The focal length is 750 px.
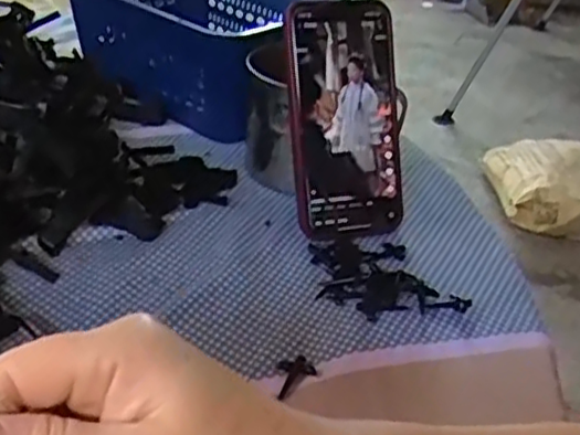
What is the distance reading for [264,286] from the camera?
0.477m

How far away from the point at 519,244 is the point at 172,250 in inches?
71.33

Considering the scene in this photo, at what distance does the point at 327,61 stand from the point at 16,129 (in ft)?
0.682

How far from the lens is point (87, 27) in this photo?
72.5 cm

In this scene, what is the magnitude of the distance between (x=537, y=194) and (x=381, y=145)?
1580 mm

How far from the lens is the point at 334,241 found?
51.9cm

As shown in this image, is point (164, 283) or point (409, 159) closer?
point (164, 283)

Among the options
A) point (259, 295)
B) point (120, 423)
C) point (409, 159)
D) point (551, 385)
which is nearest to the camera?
point (120, 423)

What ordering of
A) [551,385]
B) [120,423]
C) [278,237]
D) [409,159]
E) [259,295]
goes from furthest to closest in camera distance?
[409,159]
[278,237]
[259,295]
[551,385]
[120,423]

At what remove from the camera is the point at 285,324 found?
447 millimetres

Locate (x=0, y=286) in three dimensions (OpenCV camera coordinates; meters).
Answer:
(-0.172, 0.041, 0.452)

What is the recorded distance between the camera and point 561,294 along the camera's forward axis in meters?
1.843

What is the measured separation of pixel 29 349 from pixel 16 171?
0.267m

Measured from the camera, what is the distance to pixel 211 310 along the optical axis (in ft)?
1.500

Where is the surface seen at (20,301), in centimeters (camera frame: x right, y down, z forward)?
(-15.9, 5.0, 44.6)

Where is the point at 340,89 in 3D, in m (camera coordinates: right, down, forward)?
(0.035, -0.088, 0.520)

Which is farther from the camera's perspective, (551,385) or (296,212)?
(296,212)

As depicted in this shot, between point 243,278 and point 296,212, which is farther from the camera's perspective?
point 296,212

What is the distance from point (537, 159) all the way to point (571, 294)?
0.519 metres

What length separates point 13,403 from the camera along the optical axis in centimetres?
21.8

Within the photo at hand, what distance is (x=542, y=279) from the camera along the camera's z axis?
6.534ft

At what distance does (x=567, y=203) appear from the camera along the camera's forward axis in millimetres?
1982

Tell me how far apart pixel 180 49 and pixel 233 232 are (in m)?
0.191
